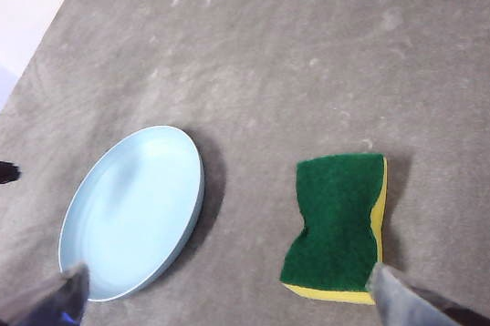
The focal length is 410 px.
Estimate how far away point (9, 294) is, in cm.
53.2
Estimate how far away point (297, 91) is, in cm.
40.6
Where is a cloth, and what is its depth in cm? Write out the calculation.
Pixel: (335, 225)
Opposite edges: (327, 299), (345, 154)
Size in pixels = √((345 - 327)² + (299 - 154)²) = 146 px
True size ≈ 10.3 cm
Depth = focal length · true size / size in pixels = 410 · 10.3 / 146 = 28.9 cm
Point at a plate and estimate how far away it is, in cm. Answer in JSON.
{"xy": [136, 211], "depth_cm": 45.6}
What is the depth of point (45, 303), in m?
0.087
